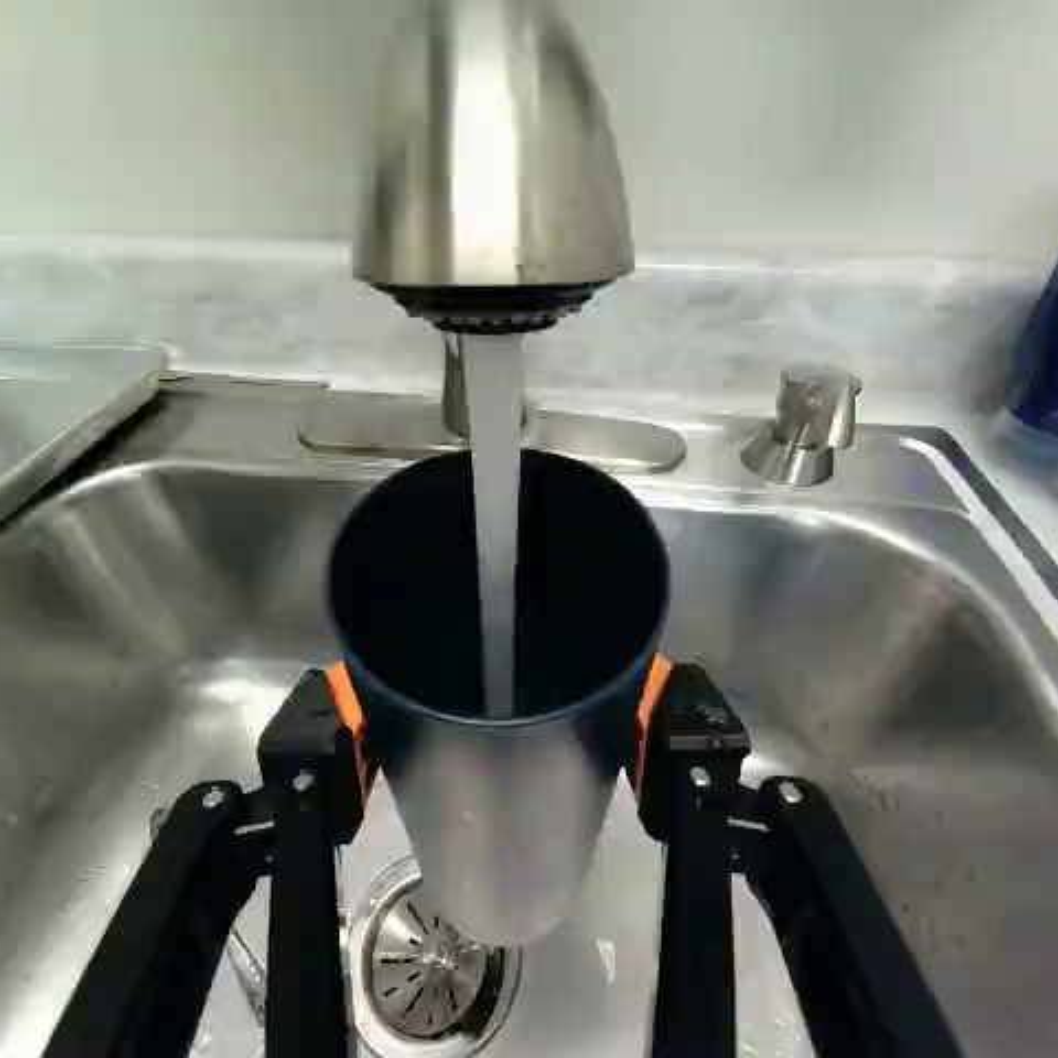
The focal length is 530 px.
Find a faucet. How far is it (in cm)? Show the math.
Location: (792, 450)
Endpoints: (777, 410), (847, 446)
Size in the image = sqrt((847 - 777)^2 + (446 - 410)^2) = 79 px
Real size: about 4.5 cm
Depth = focal length * real size / size in the image = 530 * 4.5 / 79 = 30.2 cm
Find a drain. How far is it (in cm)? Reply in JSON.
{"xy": [435, 992], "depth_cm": 32.1}
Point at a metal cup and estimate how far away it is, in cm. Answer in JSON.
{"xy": [400, 616], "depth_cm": 14.6}
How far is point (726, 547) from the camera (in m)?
0.32
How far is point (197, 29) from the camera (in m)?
0.31
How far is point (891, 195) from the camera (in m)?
0.32
